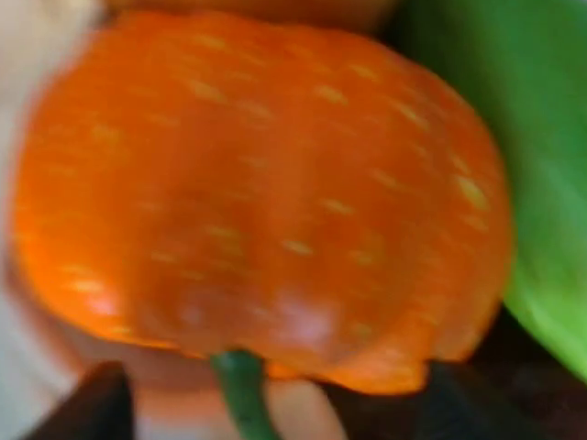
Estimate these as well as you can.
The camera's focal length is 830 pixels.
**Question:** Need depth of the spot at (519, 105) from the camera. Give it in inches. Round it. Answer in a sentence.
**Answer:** The spot at (519, 105) is at a depth of 6 inches.

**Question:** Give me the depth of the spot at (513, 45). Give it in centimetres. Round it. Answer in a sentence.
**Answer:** The distance from the camera to the spot at (513, 45) is 15 centimetres.

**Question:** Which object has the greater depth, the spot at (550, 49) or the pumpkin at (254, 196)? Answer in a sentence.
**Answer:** Of the two, the spot at (550, 49) and the pumpkin at (254, 196), the farther is the spot at (550, 49).

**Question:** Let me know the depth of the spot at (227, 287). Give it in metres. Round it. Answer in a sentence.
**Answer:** The spot at (227, 287) appears at a camera distance of 0.13 metres.

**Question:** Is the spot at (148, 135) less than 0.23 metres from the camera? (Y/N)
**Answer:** Y

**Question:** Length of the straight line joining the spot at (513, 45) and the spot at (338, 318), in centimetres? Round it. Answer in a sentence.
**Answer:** The segment joining the spot at (513, 45) and the spot at (338, 318) has a length of 6 centimetres.

